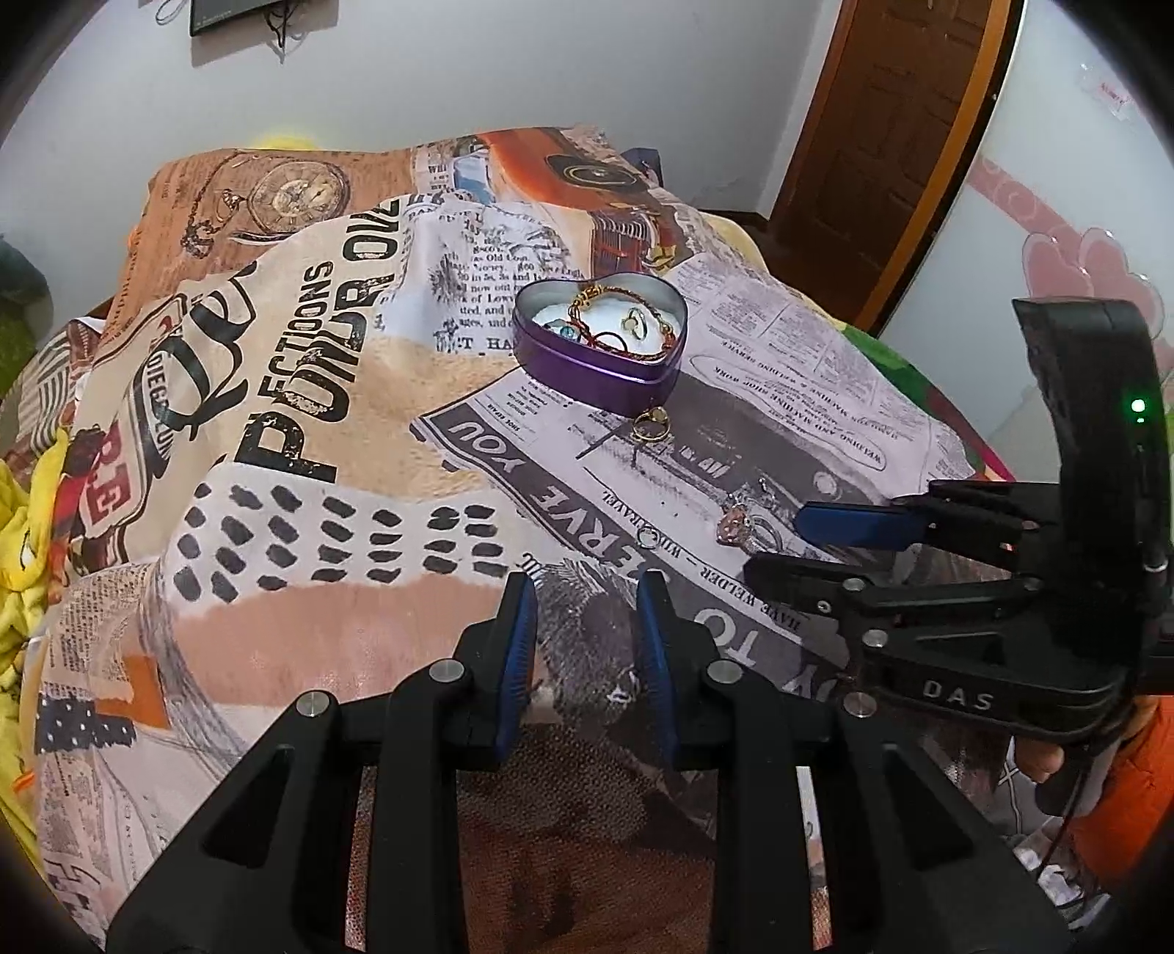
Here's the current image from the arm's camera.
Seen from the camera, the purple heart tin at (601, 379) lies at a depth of 21.9 cm.
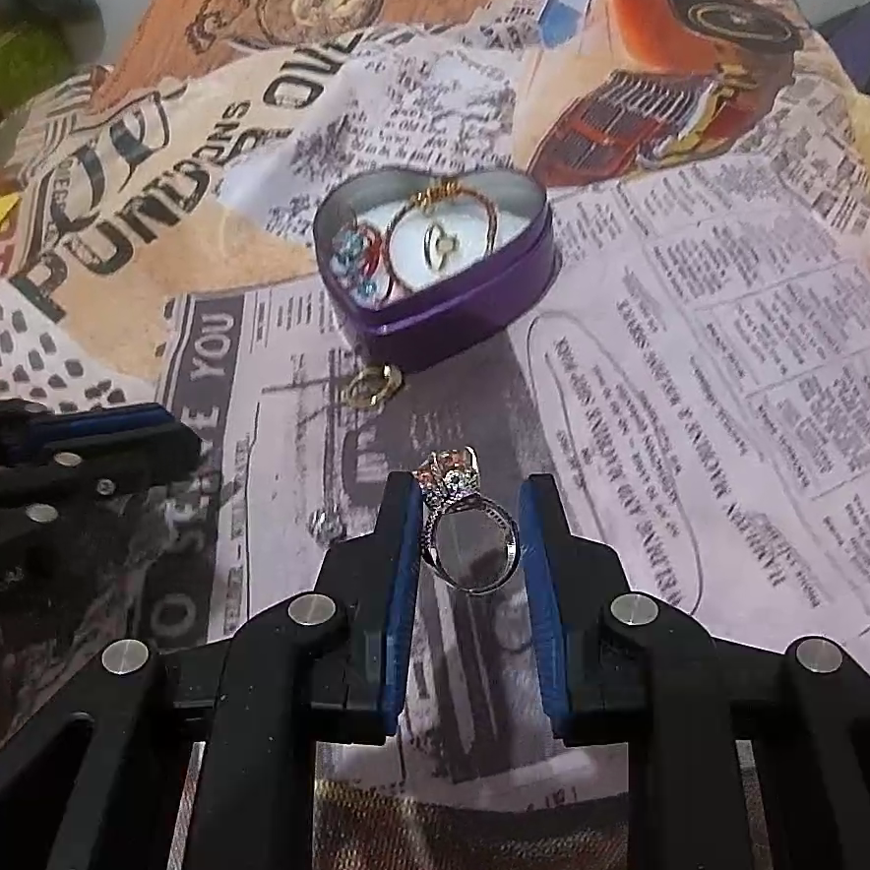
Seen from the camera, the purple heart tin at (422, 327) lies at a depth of 21.6 cm.
